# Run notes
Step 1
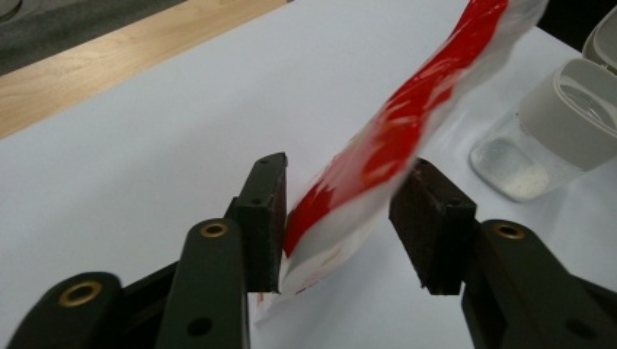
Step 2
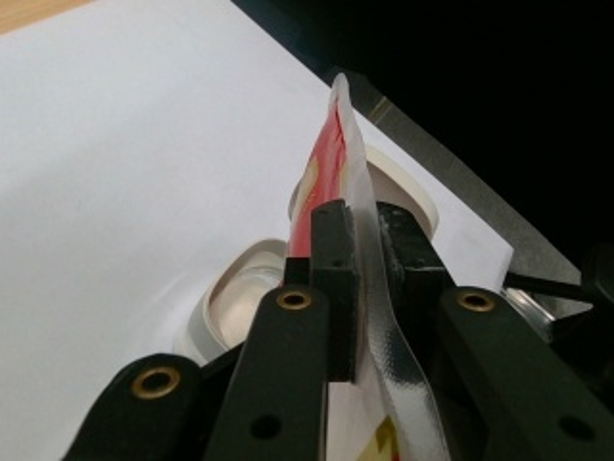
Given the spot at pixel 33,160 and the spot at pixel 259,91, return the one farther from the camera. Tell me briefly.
The farther one is the spot at pixel 259,91.

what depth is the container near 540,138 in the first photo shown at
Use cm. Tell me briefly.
24.1 cm.

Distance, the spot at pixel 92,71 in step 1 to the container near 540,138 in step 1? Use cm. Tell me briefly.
Best guess: 39.2 cm.

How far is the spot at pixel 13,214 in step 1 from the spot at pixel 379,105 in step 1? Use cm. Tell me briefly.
It's about 30.7 cm.

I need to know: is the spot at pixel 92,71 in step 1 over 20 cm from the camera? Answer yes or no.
yes

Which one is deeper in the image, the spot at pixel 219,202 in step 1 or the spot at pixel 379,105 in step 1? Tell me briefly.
Probably the spot at pixel 379,105 in step 1.

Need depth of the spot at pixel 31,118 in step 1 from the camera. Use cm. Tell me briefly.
Its depth is about 26.2 cm.

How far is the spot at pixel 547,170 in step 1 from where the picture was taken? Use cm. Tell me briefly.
The depth is 25.6 cm.

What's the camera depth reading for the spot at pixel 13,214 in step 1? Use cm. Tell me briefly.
Around 20.6 cm.

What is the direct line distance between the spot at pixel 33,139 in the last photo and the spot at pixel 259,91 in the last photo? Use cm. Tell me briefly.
Close to 21.0 cm.

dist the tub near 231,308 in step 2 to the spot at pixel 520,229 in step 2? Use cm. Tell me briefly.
The distance is about 147.7 cm.

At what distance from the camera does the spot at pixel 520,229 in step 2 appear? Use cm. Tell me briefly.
That's 148.2 cm.

